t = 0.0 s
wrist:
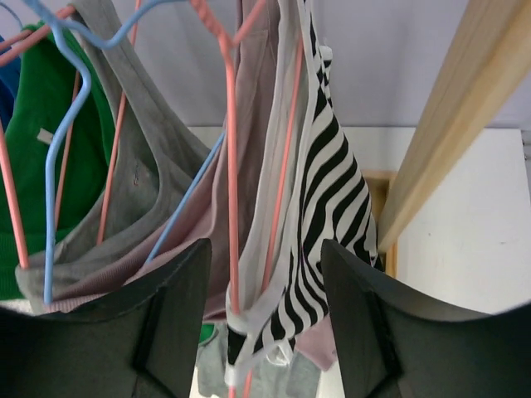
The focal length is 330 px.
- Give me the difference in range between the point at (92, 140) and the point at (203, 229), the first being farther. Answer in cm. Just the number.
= 8.3
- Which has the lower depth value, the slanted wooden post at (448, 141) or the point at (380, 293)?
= point at (380, 293)
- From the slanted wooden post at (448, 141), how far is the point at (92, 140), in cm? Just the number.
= 33.0
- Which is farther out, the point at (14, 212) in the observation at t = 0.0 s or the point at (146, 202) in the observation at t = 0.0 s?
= point at (146, 202) in the observation at t = 0.0 s
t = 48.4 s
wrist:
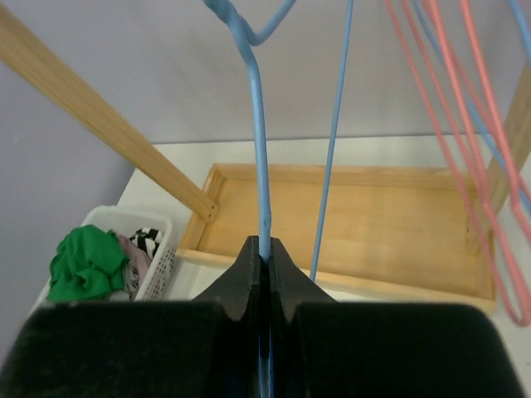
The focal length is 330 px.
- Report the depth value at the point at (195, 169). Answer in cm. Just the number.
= 87.8
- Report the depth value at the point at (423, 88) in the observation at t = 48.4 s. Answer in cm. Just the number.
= 57.9
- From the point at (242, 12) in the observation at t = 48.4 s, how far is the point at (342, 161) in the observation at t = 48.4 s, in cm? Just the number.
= 36.1
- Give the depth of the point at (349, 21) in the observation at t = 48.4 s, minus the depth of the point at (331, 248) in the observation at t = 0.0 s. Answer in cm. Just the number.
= 36.7
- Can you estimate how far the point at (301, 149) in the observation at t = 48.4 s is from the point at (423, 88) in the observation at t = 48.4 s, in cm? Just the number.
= 29.8
